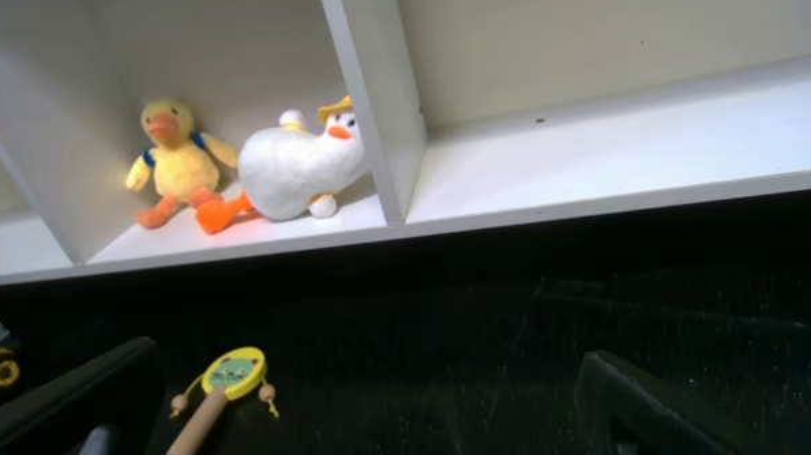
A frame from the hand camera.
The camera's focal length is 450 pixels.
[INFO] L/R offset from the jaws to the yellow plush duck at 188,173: 186 millimetres left
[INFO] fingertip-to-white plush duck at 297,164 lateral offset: 69 millimetres left
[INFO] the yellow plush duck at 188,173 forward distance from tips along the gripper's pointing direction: 270 millimetres
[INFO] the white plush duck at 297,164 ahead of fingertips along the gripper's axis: 205 millimetres
